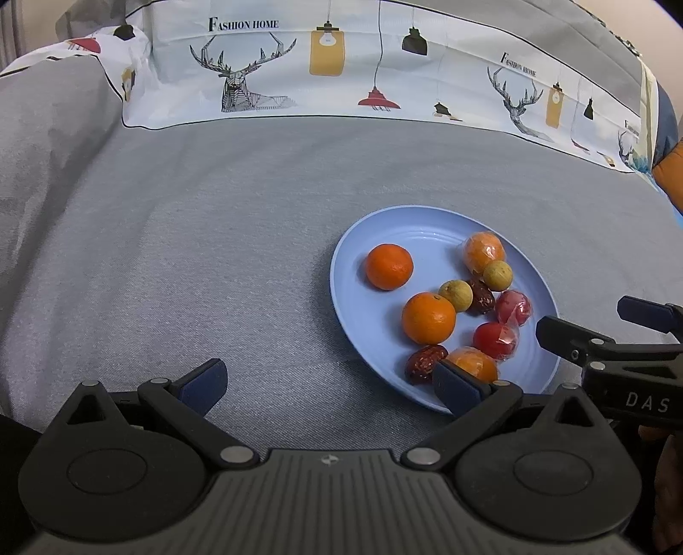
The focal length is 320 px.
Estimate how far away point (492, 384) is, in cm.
9.3
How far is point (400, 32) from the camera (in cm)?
45.4
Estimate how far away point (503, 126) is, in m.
0.56
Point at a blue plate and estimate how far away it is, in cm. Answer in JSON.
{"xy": [432, 234], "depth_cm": 28.9}
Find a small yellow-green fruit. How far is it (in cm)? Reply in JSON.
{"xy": [456, 290], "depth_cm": 22.8}
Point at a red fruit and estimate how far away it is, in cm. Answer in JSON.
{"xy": [496, 340], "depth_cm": 20.1}
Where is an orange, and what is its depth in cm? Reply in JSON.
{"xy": [427, 319], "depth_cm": 20.0}
